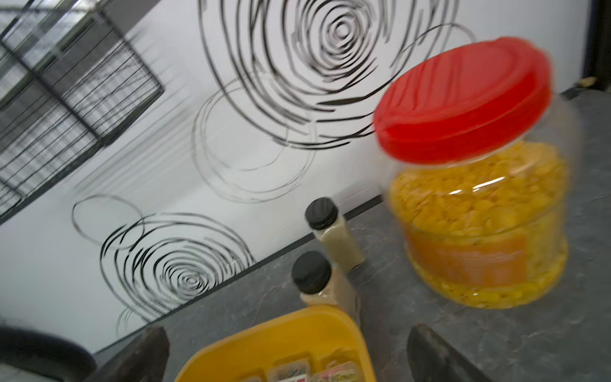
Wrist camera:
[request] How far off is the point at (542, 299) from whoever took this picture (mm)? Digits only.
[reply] 244
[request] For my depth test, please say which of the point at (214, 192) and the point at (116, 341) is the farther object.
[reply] point at (116, 341)
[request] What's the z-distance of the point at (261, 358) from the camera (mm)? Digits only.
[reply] 291
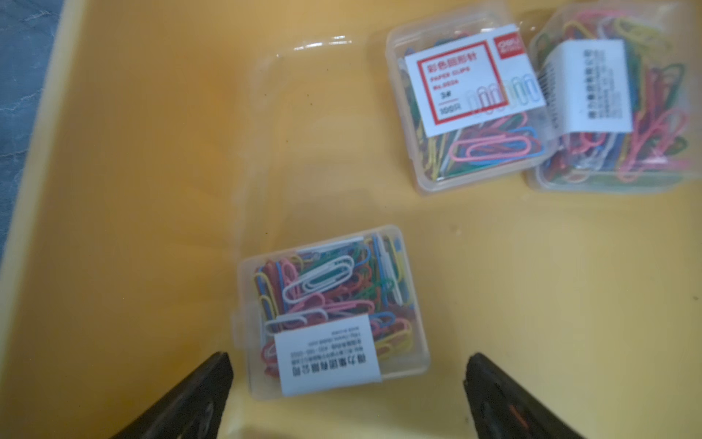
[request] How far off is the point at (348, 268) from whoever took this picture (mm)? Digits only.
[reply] 95
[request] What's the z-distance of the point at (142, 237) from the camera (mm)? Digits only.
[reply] 84
